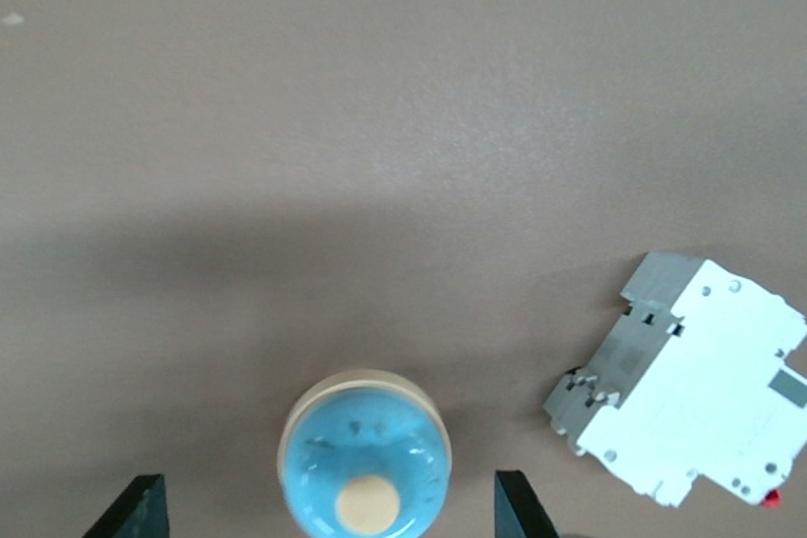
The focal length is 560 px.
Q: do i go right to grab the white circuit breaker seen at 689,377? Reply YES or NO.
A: YES
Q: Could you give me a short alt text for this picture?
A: A round blue and cream object and a white and grey circuit breaker lie on a plain brownish surface near a gripper.
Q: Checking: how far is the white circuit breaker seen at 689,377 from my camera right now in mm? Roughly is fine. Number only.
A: 178
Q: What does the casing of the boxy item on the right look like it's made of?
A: Hard plastic
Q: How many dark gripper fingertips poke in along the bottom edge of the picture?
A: Two dark gripper fingertips are visible.
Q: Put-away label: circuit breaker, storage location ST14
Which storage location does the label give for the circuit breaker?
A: ST14
